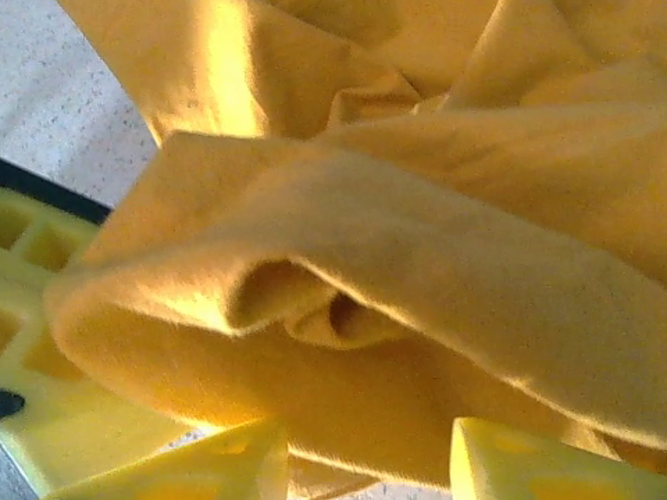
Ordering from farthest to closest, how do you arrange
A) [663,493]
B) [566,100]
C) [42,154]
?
[42,154] > [566,100] > [663,493]

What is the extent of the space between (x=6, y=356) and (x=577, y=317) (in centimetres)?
9.5

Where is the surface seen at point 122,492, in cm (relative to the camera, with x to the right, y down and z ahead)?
(-2.6, 3.0, 6.9)

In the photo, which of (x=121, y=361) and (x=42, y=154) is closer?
(x=121, y=361)

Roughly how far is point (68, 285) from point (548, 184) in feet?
0.32

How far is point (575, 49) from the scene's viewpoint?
0.663 feet

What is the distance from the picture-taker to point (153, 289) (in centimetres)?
8.2

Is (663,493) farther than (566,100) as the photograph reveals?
No

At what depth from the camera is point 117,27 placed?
0.900 feet

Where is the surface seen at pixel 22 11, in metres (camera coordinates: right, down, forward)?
(-0.262, -0.201, 0.465)

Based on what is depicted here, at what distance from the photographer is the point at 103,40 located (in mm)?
280

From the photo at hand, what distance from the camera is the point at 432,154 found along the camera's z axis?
0.405ft

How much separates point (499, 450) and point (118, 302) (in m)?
0.06

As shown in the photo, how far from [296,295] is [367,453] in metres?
0.04

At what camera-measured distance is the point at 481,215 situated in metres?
0.10

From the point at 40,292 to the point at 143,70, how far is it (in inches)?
7.88

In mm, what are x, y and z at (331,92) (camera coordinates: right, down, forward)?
(-1, -70, 239)

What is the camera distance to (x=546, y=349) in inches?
3.34

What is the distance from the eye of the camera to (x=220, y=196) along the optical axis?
93 millimetres

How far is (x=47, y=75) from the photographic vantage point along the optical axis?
42.5 centimetres

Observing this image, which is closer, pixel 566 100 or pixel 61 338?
pixel 61 338

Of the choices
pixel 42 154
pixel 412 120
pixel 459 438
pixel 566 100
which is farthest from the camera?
pixel 42 154

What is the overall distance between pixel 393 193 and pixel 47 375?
0.07 m
